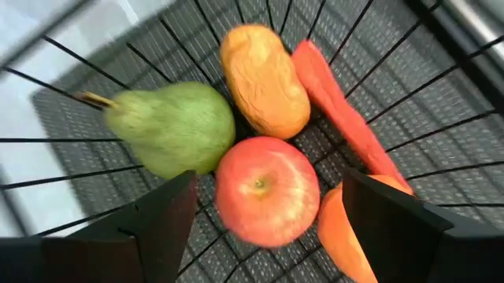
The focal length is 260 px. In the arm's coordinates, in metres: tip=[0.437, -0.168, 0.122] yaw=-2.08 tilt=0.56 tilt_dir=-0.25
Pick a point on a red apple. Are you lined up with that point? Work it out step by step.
Red apple: at (268, 191)
Where the gripper would land: (280, 184)
Offset right in the picture: about -0.008 m
Offset up in the picture: about -0.004 m
Picture right, in the arm's axes = (cos(yaw), sin(yaw)) = (cos(-2.08), sin(-2.08)) = (-0.487, -0.873)
Picture up, in the arm's axes = (-sin(yaw), cos(yaw)) = (0.873, -0.487)
Move = offset right * picture right + offset up * picture up = -0.008 * (-0.487, -0.873) + (-0.004) * (0.873, -0.487) = (0.000, 0.009) m
Target = tip + move = (0.437, -0.168) + (0.000, 0.009) = (0.437, -0.159) m
Distance to move = sqrt(0.000^2 + 0.009^2) = 0.009 m
Lined up (within 0.02 m)? 0.009 < 0.02, so yes
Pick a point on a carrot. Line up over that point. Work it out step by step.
Carrot: at (339, 118)
Where the gripper would land: (280, 184)
Offset right in the picture: about 0.043 m
Offset up in the picture: about 0.049 m
Picture right, in the arm's axes = (cos(yaw), sin(yaw)) = (cos(-2.08), sin(-2.08)) = (-0.487, -0.873)
Picture up, in the arm's axes = (-sin(yaw), cos(yaw)) = (0.873, -0.487)
Move = offset right * picture right + offset up * picture up = 0.043 * (-0.487, -0.873) + 0.049 * (0.873, -0.487) = (0.022, -0.061) m
Target = tip + move = (0.437, -0.168) + (0.022, -0.061) = (0.459, -0.229) m
Distance to move = sqrt(0.022^2 + (-0.061)^2) = 0.065 m
Lined up before the move (within 0.02 m)? 0.065 >= 0.02, so no
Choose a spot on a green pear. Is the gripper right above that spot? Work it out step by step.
Green pear: at (170, 129)
Where the gripper would land: (280, 184)
Offset right in the picture: about -0.067 m
Offset up in the picture: about 0.034 m
Picture right, in the arm's axes = (cos(yaw), sin(yaw)) = (cos(-2.08), sin(-2.08)) = (-0.487, -0.873)
Picture up, in the arm's axes = (-sin(yaw), cos(yaw)) = (0.873, -0.487)
Move = offset right * picture right + offset up * picture up = -0.067 * (-0.487, -0.873) + 0.034 * (0.873, -0.487) = (0.062, 0.042) m
Target = tip + move = (0.437, -0.168) + (0.062, 0.042) = (0.499, -0.126) m
Distance to move = sqrt(0.062^2 + 0.042^2) = 0.075 m
Lined up (within 0.02 m)? 0.075 >= 0.02, so no
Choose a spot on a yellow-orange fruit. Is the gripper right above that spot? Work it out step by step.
Yellow-orange fruit: at (264, 79)
Where the gripper would land: (280, 184)
Offset right in the picture: about -0.010 m
Offset up in the picture: about 0.070 m
Picture right, in the arm's axes = (cos(yaw), sin(yaw)) = (cos(-2.08), sin(-2.08)) = (-0.487, -0.873)
Picture up, in the arm's axes = (-sin(yaw), cos(yaw)) = (0.873, -0.487)
Move = offset right * picture right + offset up * picture up = -0.010 * (-0.487, -0.873) + 0.070 * (0.873, -0.487) = (0.066, -0.025) m
Target = tip + move = (0.437, -0.168) + (0.066, -0.025) = (0.503, -0.193) m
Distance to move = sqrt(0.066^2 + (-0.025)^2) = 0.071 m
Lined up (within 0.02 m)? 0.071 >= 0.02, so no
